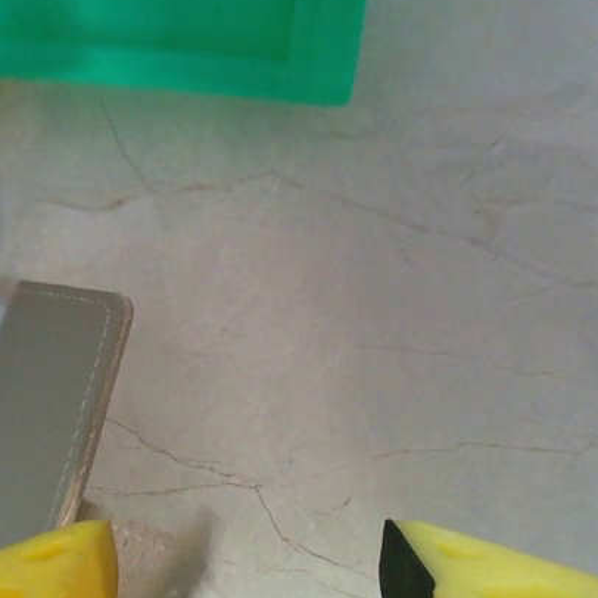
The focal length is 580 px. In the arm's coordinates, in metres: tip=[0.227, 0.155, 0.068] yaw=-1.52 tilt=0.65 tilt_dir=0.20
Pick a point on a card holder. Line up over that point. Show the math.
Card holder: pixel (27, 420)
Where the gripper would land: (274, 509)
Gap right in the picture ≈ -0.066 m
Gap up in the picture ≈ 0.023 m
Picture right, in the arm's axes = (cos(yaw), sin(yaw)) = (cos(-1.52), sin(-1.52)) = (0.051, -0.999)
Picture up, in the arm's axes = (-sin(yaw), cos(yaw)) = (0.999, 0.051)
Move = gap right × picture right + gap up × picture up = -0.066 × (0.051, -0.999) + 0.023 × (0.999, 0.051) = (0.020, 0.067) m
New position = tip + move = (0.227, 0.155) + (0.020, 0.067) = (0.247, 0.222) m
Length of the move = √(0.020² + 0.067²) = 0.070 m
Lined up before the move (within 0.02 m)? 0.070 ≥ 0.02, so no
